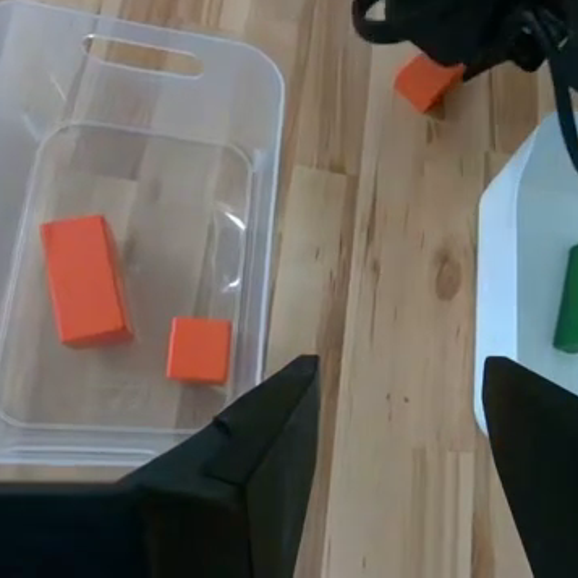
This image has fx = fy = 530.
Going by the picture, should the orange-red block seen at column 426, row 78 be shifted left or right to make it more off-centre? right
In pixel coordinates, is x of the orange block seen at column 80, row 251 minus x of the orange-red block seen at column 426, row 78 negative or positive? negative
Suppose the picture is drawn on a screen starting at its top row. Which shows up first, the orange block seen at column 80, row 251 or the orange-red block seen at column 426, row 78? the orange-red block
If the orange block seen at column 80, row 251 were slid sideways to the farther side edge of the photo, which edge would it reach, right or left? right
